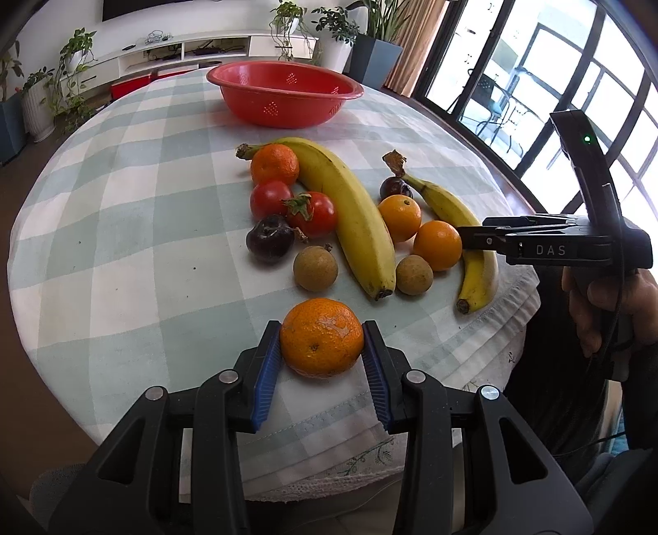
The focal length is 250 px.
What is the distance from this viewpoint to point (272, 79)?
310mm

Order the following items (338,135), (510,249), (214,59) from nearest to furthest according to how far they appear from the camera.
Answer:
1. (510,249)
2. (338,135)
3. (214,59)

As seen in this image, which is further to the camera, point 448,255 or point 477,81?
point 477,81

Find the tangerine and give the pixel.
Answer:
[322,344]

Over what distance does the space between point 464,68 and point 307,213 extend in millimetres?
2901

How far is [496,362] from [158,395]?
0.209 metres

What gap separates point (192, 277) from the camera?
0.143 meters

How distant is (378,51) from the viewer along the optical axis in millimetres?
1544

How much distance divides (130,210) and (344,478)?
233mm

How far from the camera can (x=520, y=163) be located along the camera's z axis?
5.015ft

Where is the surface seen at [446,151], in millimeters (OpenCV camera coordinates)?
(200, -178, 342)

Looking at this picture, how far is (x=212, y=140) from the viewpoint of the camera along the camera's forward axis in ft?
0.753

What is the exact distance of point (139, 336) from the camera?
0.114m

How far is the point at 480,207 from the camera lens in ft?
0.901

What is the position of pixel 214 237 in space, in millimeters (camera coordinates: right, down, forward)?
(-73, -18, 164)

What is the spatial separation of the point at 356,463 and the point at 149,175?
10.47 inches

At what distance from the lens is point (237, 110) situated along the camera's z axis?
0.239 meters

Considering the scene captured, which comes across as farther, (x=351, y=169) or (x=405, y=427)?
(x=351, y=169)
